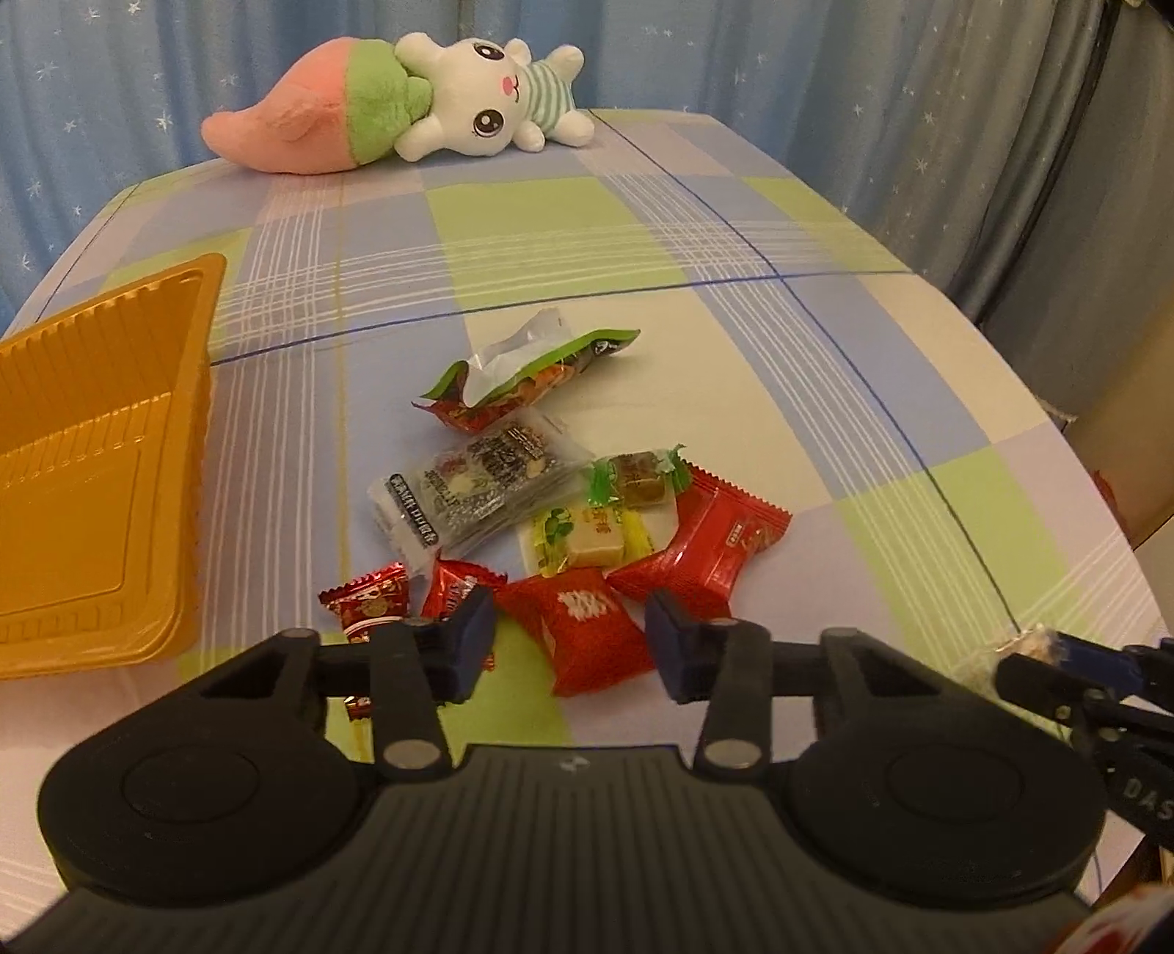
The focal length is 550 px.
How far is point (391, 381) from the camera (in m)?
0.268
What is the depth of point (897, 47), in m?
0.557
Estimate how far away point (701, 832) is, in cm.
4.7
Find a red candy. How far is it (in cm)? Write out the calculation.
Location: (572, 610)
Endpoints: (546, 647), (619, 601)
Span in pixels = √((619 - 546)² + (647 - 601)²) = 86 px
Physical span ≈ 2.8 cm
Distance = focal length × physical span / span in pixels = 550 × 2.8 / 86 = 17.9 cm
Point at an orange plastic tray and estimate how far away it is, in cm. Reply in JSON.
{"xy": [111, 521], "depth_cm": 19.9}
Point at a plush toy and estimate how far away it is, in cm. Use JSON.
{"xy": [356, 100], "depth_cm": 35.5}
